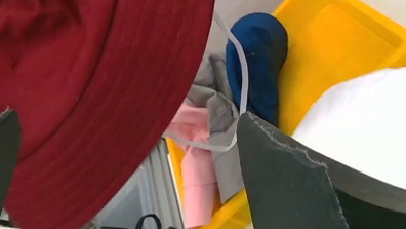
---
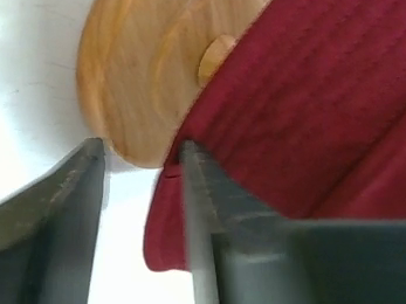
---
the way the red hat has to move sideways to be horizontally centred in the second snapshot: left.
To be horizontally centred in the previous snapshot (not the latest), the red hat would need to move right.
